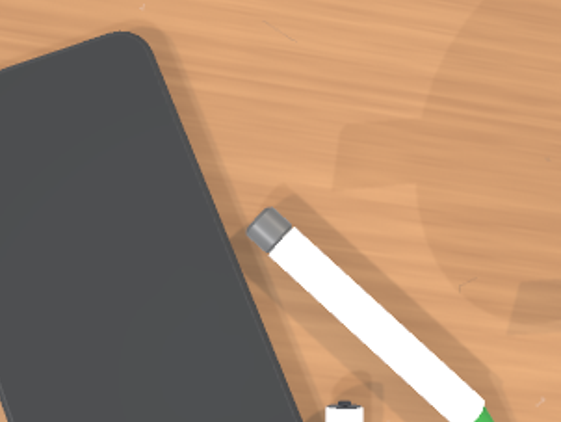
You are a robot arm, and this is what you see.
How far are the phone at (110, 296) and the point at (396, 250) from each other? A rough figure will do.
8 cm

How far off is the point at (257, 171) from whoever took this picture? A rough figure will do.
21 cm

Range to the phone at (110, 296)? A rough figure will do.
19 cm

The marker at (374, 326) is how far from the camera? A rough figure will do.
19 cm

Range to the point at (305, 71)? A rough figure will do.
22 cm

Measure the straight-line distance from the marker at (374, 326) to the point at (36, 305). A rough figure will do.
9 cm

